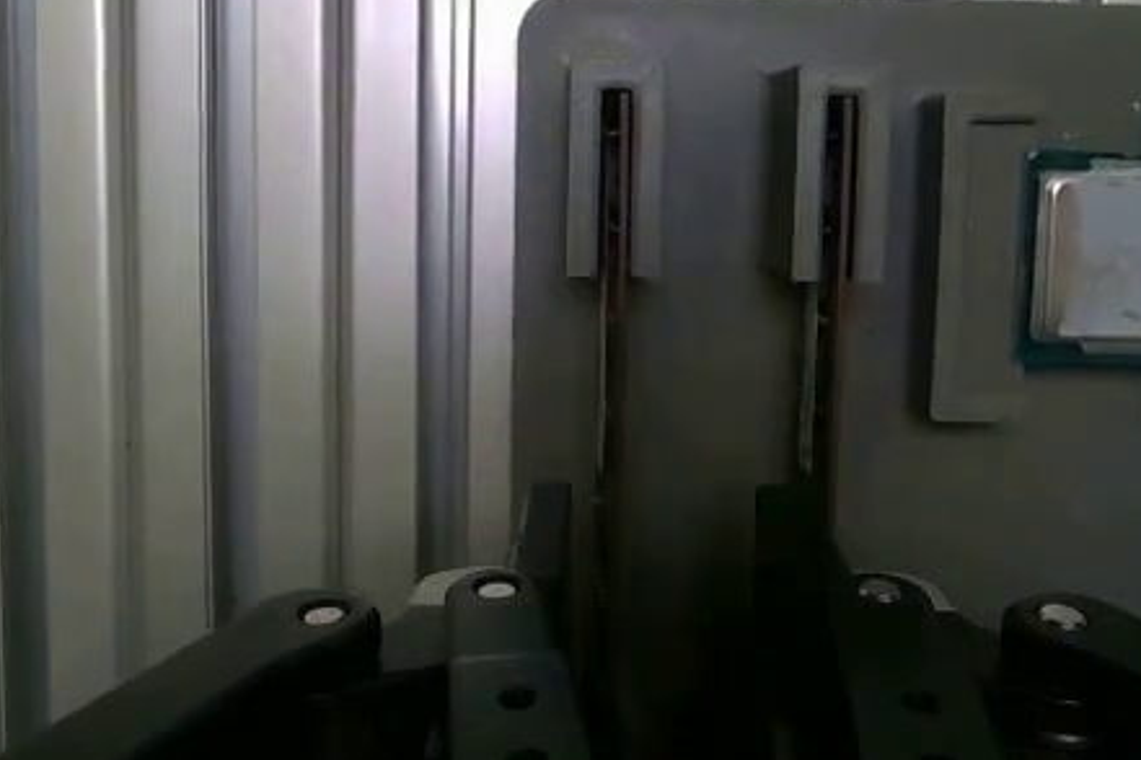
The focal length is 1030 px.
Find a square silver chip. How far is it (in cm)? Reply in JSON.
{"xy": [1126, 228], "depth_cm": 17.3}
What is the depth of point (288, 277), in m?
0.188
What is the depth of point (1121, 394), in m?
0.186
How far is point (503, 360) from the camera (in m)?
0.188
